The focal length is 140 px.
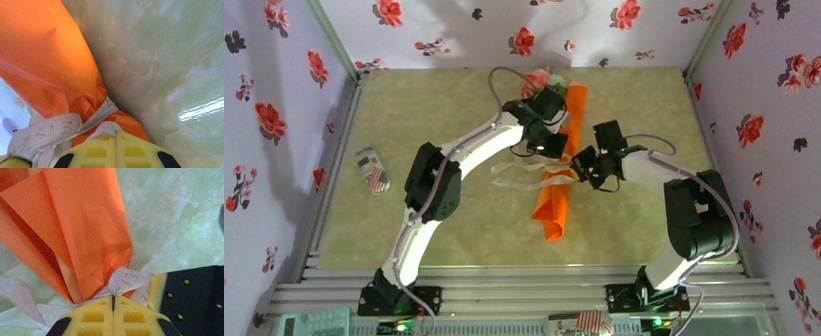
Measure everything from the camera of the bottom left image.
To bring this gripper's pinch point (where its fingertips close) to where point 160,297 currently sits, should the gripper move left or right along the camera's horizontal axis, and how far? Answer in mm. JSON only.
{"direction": "right", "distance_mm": 38}

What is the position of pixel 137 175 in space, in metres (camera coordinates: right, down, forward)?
(0.033, -0.100, 0.179)

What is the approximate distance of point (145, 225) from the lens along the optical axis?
19.1 centimetres

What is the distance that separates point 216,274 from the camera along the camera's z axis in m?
0.087

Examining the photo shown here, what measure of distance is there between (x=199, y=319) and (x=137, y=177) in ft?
0.560

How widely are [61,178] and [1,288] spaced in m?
0.125

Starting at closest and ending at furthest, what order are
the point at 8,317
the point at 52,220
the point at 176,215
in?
1. the point at 52,220
2. the point at 8,317
3. the point at 176,215

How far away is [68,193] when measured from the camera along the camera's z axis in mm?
98

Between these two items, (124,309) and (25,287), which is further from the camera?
(25,287)

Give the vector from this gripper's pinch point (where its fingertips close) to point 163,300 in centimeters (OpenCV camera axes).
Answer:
(3.9, 0.8, 1.2)

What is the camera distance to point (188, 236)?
22.0 cm

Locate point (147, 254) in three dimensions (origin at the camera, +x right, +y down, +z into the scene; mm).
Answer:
(50, 4, 197)

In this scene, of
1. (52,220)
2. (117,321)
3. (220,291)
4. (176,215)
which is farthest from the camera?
(176,215)

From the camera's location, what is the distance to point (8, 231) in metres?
0.099

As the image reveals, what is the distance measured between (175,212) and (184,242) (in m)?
0.049

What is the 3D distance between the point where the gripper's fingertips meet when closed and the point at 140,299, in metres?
0.037

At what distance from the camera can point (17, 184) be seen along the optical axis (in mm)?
97

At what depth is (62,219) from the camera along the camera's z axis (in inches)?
4.01

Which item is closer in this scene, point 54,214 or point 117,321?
point 117,321

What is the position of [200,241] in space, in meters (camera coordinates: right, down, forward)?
(0.150, -0.018, 0.230)

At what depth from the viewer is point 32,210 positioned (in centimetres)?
10.2

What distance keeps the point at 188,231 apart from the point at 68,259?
19.5cm

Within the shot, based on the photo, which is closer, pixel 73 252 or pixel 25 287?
pixel 73 252

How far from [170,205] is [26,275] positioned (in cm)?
20.9

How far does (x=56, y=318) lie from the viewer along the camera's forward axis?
15.0 centimetres

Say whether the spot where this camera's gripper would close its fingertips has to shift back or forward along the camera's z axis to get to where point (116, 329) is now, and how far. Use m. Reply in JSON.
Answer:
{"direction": "back", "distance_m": 0.039}
